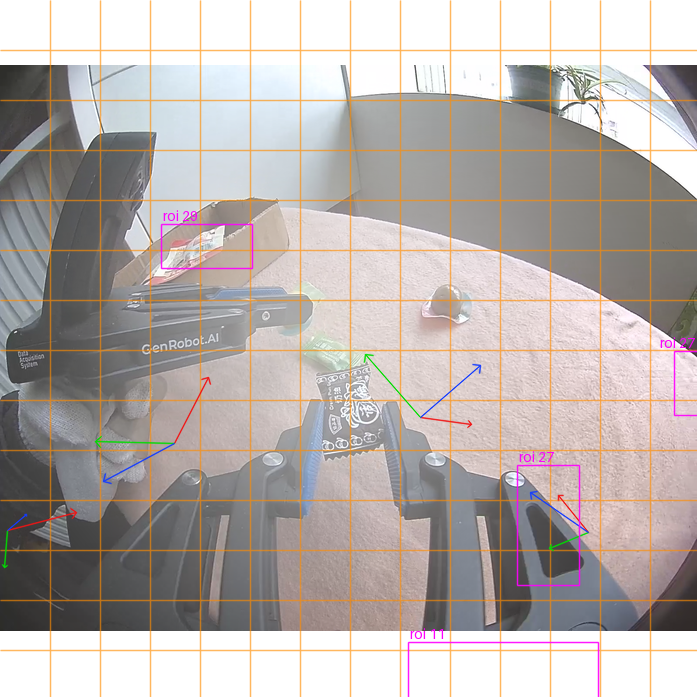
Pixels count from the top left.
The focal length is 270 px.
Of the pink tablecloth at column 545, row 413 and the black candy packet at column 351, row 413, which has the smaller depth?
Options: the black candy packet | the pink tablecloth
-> the black candy packet
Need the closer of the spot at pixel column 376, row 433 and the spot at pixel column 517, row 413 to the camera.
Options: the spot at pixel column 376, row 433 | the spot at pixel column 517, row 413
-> the spot at pixel column 376, row 433
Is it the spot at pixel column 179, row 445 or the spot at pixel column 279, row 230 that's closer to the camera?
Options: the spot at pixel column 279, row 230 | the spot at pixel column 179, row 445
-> the spot at pixel column 179, row 445
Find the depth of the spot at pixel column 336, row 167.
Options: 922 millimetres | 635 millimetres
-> 635 millimetres
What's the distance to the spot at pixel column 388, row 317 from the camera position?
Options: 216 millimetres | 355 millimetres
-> 216 millimetres
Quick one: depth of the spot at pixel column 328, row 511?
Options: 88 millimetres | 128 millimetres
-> 128 millimetres
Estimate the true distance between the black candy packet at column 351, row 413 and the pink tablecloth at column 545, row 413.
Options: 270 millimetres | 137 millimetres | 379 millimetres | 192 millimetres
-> 137 millimetres
